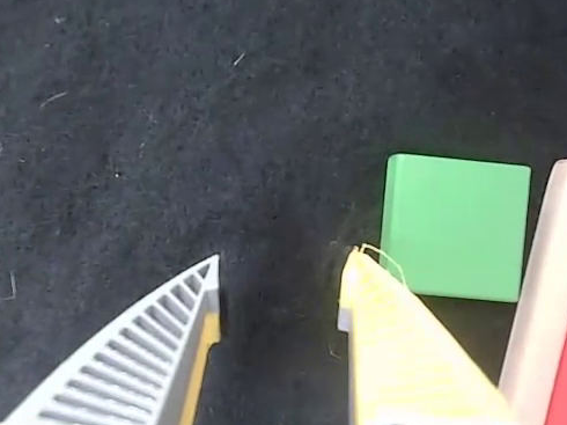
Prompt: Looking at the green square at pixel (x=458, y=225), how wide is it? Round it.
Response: 4cm

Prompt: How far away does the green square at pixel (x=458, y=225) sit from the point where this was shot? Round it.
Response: 13cm

